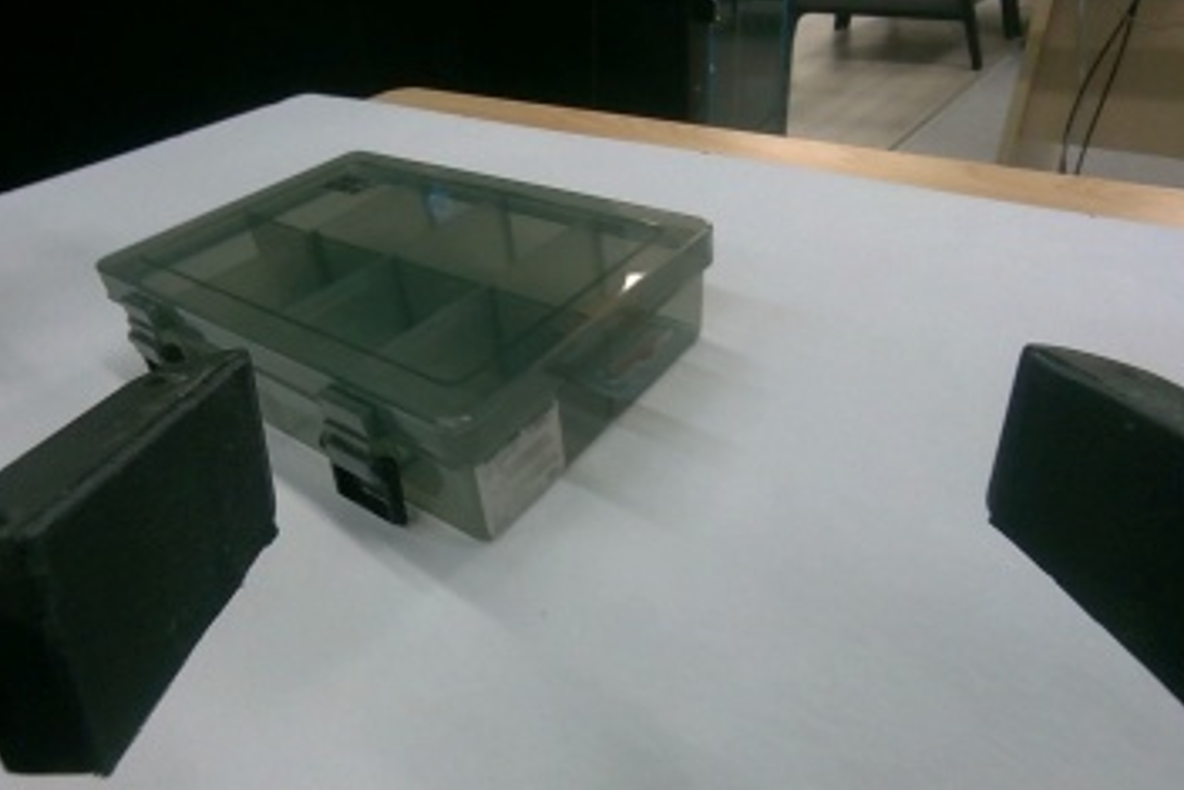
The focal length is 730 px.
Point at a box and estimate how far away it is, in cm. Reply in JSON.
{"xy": [405, 304], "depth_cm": 25.0}
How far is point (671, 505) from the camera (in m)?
0.217
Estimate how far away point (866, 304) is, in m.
0.294
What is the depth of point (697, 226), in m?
0.258
